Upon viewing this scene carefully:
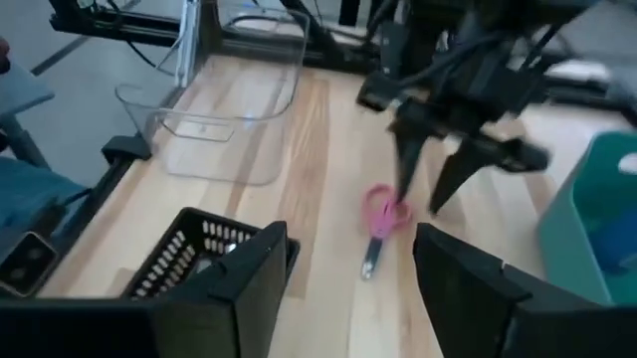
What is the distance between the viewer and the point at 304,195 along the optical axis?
0.378 m

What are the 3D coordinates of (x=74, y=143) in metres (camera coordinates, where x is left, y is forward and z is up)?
(1.132, 1.475, 0.170)

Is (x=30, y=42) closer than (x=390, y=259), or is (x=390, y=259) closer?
(x=390, y=259)

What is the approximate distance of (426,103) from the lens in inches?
11.25

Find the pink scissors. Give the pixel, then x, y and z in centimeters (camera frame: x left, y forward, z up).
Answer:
[381,221], at (-7.0, 36.1, -4.6)

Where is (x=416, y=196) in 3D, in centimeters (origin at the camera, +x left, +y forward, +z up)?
(-11.9, 39.4, -2.0)

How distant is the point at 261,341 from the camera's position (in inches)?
3.04

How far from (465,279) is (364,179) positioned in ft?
1.092

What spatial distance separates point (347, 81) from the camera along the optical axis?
21.52 inches

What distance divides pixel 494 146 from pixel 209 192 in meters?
0.297

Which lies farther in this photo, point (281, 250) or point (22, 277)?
point (22, 277)

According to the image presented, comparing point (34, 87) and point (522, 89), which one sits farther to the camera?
point (34, 87)

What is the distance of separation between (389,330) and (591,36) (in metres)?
3.818

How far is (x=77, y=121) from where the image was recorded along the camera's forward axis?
5.152 ft

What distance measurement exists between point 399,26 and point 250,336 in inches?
26.61

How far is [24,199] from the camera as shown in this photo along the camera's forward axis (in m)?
0.310

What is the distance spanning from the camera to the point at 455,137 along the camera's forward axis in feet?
0.972

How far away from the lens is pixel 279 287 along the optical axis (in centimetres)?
9.3
